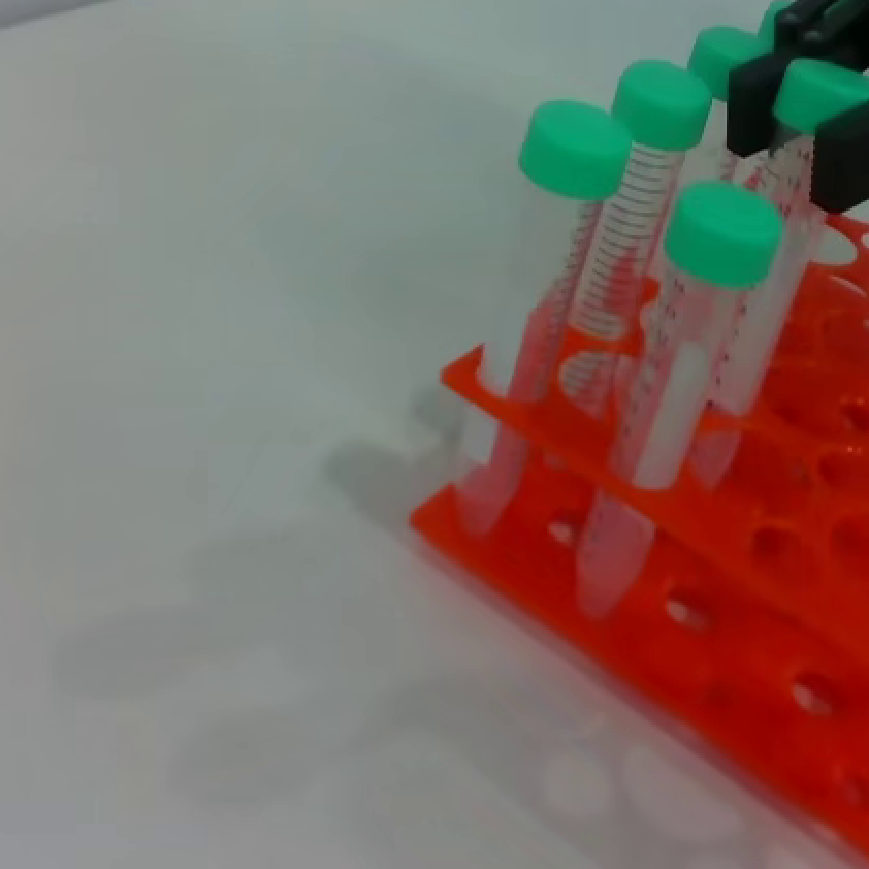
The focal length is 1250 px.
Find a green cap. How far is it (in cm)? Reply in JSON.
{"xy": [725, 230], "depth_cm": 23.2}
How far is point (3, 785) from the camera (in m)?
0.23
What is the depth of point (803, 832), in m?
0.27
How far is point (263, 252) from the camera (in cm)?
38.5
